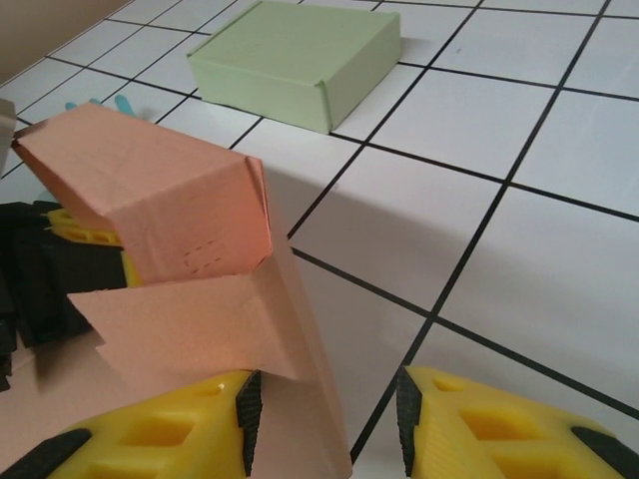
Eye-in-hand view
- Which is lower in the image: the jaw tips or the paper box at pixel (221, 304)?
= the jaw tips
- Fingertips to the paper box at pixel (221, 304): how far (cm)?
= 3.6
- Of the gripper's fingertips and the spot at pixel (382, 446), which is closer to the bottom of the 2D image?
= the spot at pixel (382, 446)
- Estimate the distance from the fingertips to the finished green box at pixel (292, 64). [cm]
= 26.3
